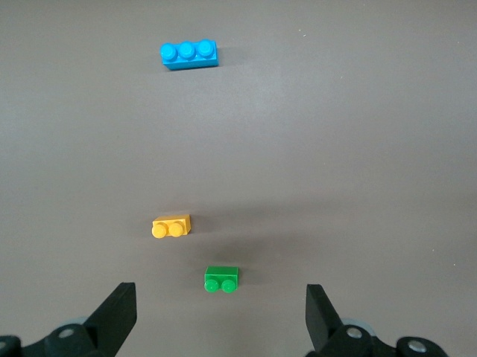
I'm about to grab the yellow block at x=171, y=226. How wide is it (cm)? 3.7 cm
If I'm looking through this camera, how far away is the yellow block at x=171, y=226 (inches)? 20.6 in
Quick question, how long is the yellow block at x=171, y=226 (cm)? 6.9 cm
